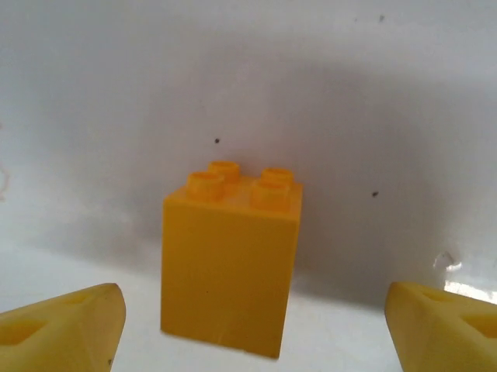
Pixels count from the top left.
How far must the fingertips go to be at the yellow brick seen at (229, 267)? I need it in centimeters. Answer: 2.8
